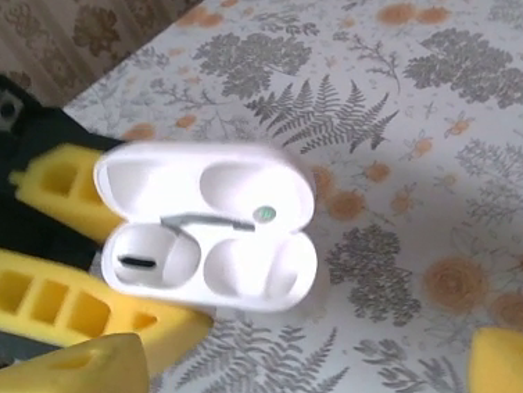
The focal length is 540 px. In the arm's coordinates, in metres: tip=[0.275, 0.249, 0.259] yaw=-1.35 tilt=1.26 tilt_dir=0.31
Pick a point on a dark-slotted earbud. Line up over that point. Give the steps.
Dark-slotted earbud: pixel (140, 261)
Going straight down, the gripper lands: below the image
Gap right in the image: about -0.047 m
Gap up in the image: about 0.037 m
Image right, in the arm's axes = (cos(yaw), sin(yaw)) = (cos(-1.35), sin(-1.35)) = (0.219, -0.976)
Image up, in the arm's axes = (-sin(yaw), cos(yaw)) = (0.976, 0.219)
Move = gap right * image right + gap up * image up = -0.047 * (0.219, -0.976) + 0.037 * (0.976, 0.219) = (0.026, 0.054) m
Goal = tip + move = (0.275, 0.249) + (0.026, 0.054) = (0.301, 0.303) m
Length of the move = sqrt(0.026^2 + 0.054^2) = 0.060 m
Lined up to begin with (within 0.02 m)? 0.060 >= 0.02, so no
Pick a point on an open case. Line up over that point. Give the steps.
Open case: pixel (217, 268)
Going straight down, the gripper lands: below the image
Gap right in the image: about -0.028 m
Gap up in the image: about 0.035 m
Image right, in the arm's axes = (cos(yaw), sin(yaw)) = (cos(-1.35), sin(-1.35)) = (0.219, -0.976)
Image up, in the arm's axes = (-sin(yaw), cos(yaw)) = (0.976, 0.219)
Move = gap right * image right + gap up * image up = -0.028 * (0.219, -0.976) + 0.035 * (0.976, 0.219) = (0.028, 0.035) m
Goal = tip + move = (0.275, 0.249) + (0.028, 0.035) = (0.303, 0.284) m
Length of the move = sqrt(0.028^2 + 0.035^2) = 0.045 m
Lined up to begin with (within 0.02 m)? 0.045 >= 0.02, so no
